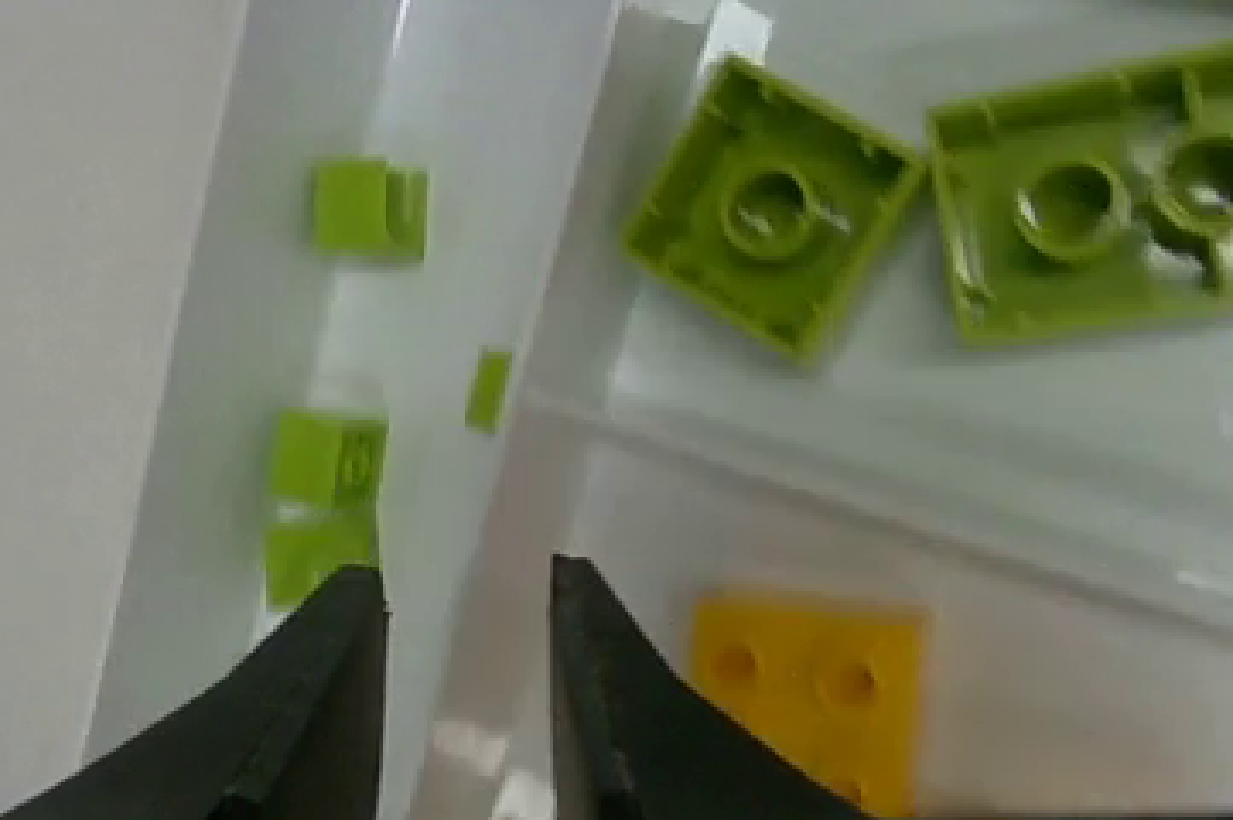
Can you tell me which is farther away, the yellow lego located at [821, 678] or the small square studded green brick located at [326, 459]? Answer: The small square studded green brick.
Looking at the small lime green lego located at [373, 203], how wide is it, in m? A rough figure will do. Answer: 0.02 m.
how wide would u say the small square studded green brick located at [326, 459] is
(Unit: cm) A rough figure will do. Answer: 2 cm.
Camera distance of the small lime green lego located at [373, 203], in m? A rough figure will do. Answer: 0.22 m.
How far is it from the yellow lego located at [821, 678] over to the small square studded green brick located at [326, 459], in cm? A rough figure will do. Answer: 9 cm.
